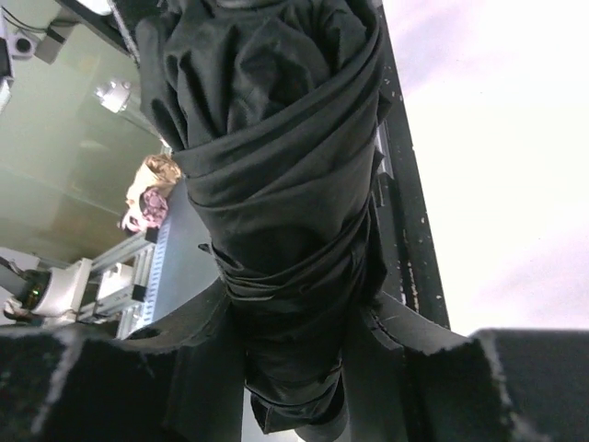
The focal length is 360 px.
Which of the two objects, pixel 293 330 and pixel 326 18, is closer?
pixel 326 18

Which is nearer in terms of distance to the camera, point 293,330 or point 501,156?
point 293,330

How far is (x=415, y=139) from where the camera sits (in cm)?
40.9

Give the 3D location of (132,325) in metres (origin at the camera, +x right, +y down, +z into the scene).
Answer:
(-0.319, 0.195, 0.684)

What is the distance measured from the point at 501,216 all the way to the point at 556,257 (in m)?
0.055

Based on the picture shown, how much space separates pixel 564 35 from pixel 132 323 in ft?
2.512

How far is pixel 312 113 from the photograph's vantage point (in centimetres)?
7.3

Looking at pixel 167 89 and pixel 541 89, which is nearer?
pixel 167 89

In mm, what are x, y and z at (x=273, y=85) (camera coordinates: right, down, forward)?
(-5, -27, 70)

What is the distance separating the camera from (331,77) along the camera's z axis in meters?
0.072

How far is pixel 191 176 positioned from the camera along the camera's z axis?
3.22 inches

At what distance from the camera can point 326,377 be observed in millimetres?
120

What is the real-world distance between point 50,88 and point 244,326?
1.273 meters

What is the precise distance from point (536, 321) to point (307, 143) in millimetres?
273

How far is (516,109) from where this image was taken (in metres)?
0.341

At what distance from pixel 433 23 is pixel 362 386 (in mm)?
502

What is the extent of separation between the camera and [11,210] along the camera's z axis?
1200 millimetres

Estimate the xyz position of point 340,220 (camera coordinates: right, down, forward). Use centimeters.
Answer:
(1.1, -0.1, 9.4)

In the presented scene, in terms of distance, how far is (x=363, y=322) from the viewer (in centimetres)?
9.1

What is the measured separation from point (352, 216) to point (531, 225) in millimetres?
263

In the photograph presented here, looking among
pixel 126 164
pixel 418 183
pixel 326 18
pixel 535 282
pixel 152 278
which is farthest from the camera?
pixel 126 164

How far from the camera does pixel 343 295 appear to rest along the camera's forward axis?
0.104 m

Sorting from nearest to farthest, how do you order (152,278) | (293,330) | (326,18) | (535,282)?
(326,18)
(293,330)
(535,282)
(152,278)
